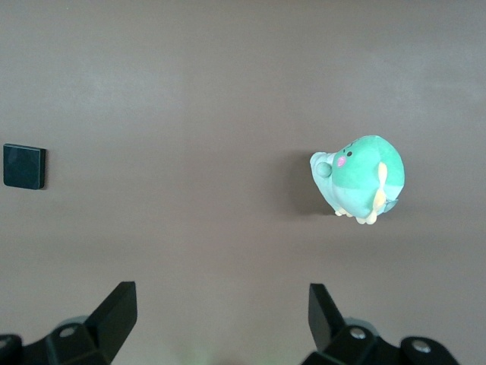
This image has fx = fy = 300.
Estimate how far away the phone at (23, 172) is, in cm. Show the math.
Physical span ≈ 8.4 cm
Opposite edges: (23, 187), (24, 146)
Apparent span = √((24 − 23)² + (187 − 146)²) = 41 px
Depth = focal length × physical span / apparent span = 300 × 8.4 / 41 = 61.5 cm
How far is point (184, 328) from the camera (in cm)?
65.2
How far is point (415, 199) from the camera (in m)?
0.601
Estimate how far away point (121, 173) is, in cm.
59.6
